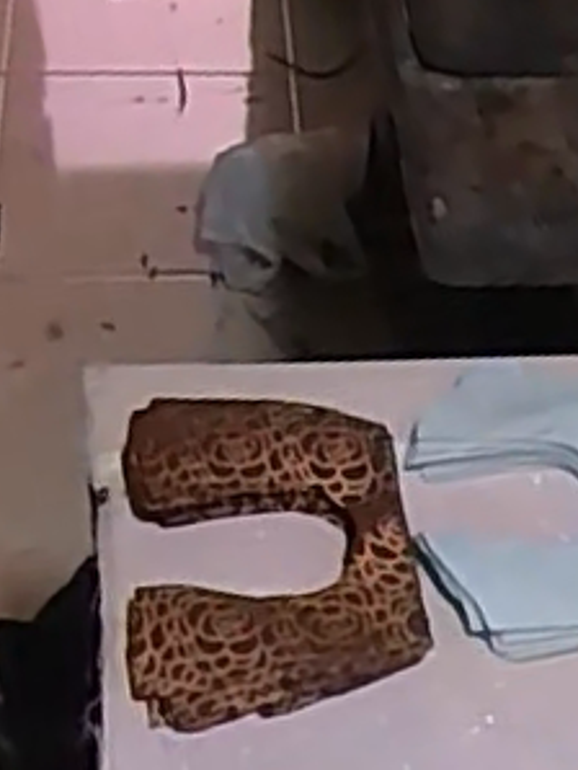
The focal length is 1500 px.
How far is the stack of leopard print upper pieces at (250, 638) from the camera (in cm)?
70.4
